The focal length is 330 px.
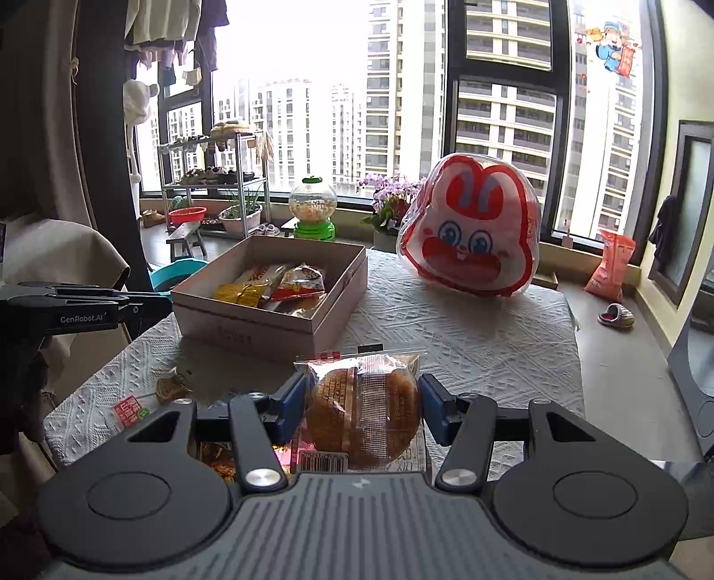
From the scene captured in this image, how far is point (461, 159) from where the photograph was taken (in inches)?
17.20

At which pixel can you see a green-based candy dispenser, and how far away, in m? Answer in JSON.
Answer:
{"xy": [313, 210], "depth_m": 0.562}

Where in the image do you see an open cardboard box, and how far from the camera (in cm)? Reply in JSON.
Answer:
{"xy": [250, 328], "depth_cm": 34.6}

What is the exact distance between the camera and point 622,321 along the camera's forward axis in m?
1.323

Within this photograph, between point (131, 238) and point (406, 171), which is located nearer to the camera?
point (131, 238)

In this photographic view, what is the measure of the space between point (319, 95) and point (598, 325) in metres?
2.265

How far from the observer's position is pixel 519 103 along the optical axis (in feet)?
5.163

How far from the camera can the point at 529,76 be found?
4.692ft

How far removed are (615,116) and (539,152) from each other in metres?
0.624

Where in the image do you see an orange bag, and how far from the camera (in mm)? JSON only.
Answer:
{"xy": [612, 266], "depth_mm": 1537}

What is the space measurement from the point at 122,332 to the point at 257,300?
402 millimetres

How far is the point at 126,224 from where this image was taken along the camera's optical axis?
3.151 feet

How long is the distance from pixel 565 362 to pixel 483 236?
209mm

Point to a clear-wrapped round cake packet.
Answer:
[364,411]

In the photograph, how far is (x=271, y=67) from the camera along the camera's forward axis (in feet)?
6.563

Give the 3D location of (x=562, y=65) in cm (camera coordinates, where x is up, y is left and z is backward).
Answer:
(136.7, -117.5, -130.2)

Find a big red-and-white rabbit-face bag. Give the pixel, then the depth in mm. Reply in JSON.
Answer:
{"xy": [471, 237], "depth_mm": 456}

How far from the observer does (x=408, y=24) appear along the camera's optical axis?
156.1 cm

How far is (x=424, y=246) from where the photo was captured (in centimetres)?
49.9

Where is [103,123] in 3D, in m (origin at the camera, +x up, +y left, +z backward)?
(0.577, 0.840, -0.727)

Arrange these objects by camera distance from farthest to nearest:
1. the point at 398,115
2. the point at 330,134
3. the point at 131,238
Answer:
1. the point at 330,134
2. the point at 398,115
3. the point at 131,238

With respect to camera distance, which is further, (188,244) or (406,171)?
(406,171)
